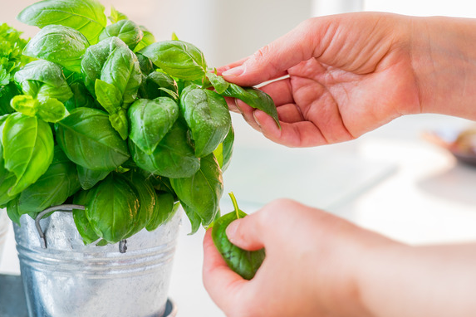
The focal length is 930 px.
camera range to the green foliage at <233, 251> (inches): 26.9
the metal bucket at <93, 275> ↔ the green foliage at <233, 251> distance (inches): 4.5
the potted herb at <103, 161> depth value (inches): 25.5
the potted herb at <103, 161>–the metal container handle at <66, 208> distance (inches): 2.4
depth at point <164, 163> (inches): 25.6
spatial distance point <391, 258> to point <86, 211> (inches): 8.9
